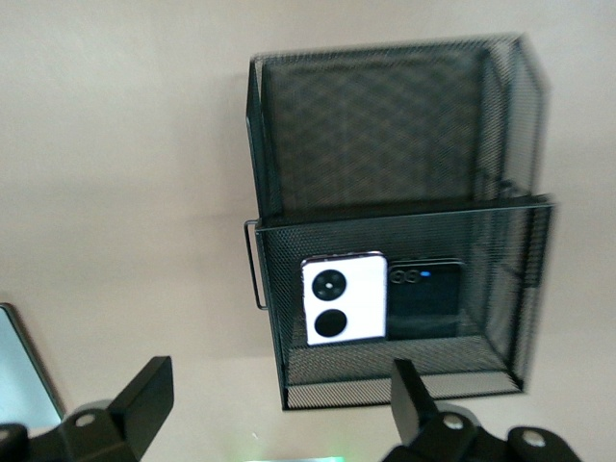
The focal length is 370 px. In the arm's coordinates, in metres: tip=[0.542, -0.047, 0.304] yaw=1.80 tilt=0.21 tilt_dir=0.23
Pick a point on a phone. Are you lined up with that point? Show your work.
Phone: pixel (345, 286)
Spot straight below the gripper: (295, 237)
Gap right in the image ≈ 0.044 m
Gap up in the image ≈ -0.044 m
Image right, in the arm's axes = (cos(yaw), sin(yaw)) = (cos(1.80), sin(1.80)) = (-0.227, 0.974)
Image up, in the arm's axes = (-sin(yaw), cos(yaw)) = (-0.974, -0.227)
Move = gap right × image right + gap up × image up = 0.044 × (-0.227, 0.974) + (-0.044) × (-0.974, -0.227) = (0.033, 0.053) m
New position = tip + move = (0.542, -0.047) + (0.033, 0.053) = (0.575, 0.006) m
Length of the move = √(0.033² + 0.053²) = 0.062 m
Lined up (within 0.02 m)? 0.062 ≥ 0.02, so no
